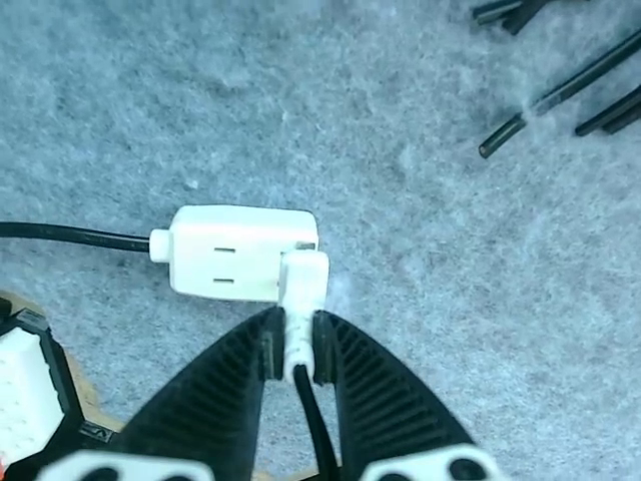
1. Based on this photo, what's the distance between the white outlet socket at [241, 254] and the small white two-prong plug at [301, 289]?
around 3.3 cm
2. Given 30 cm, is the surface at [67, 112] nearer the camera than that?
yep
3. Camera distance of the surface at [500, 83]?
around 14.7 cm
